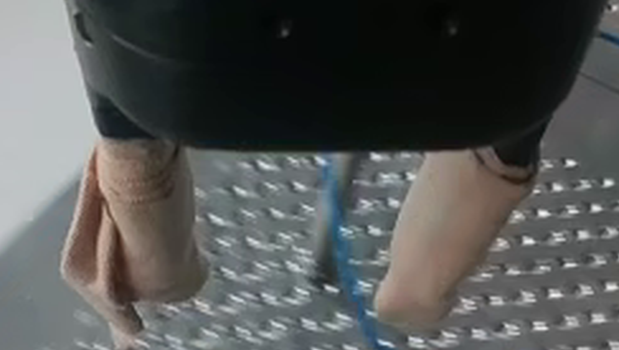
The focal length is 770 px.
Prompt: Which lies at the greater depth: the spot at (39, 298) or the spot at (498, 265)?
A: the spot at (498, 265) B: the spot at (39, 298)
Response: A

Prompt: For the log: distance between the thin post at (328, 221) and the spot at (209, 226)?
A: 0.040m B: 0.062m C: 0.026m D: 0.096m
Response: B

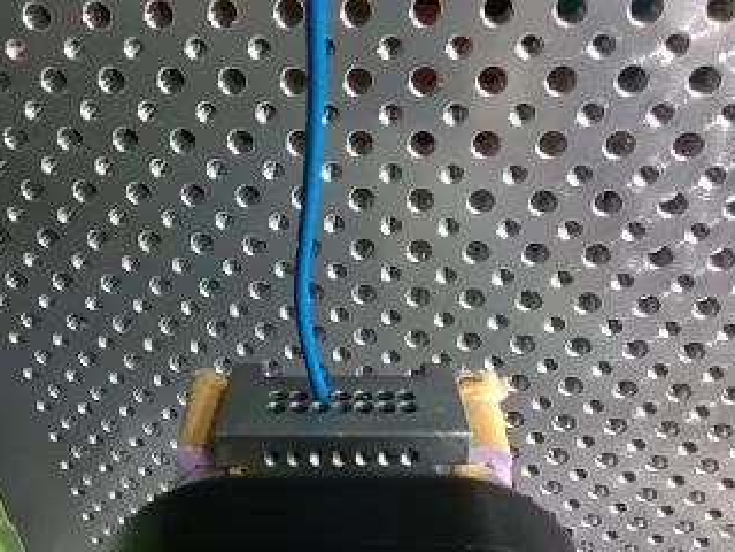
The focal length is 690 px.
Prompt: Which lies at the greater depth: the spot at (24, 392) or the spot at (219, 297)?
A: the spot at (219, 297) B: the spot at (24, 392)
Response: B

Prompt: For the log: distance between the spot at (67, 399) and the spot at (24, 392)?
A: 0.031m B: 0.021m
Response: B

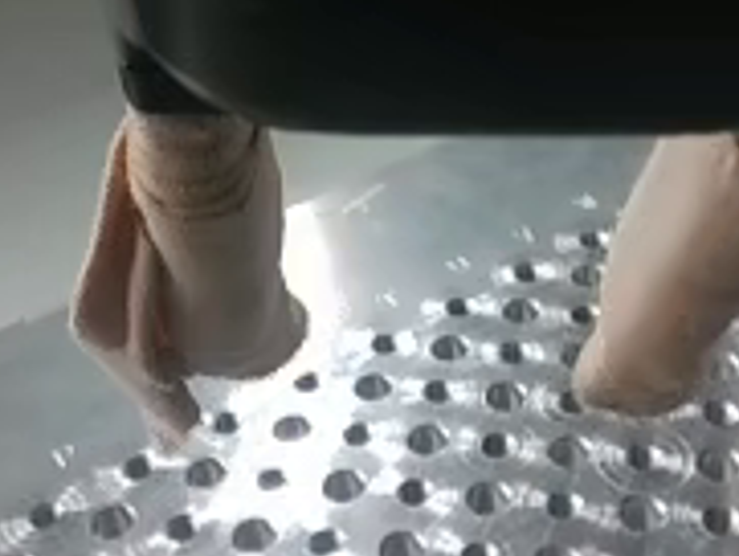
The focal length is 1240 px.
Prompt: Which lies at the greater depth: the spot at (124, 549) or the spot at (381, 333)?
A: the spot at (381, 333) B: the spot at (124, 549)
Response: A

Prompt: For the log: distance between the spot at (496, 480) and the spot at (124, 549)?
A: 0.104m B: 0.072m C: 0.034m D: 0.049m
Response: B

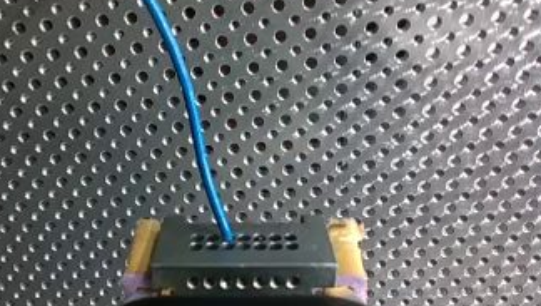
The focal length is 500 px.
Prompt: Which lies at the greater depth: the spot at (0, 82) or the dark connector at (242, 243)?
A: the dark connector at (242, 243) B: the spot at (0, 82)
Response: B

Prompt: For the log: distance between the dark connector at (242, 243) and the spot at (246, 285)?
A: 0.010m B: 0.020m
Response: A

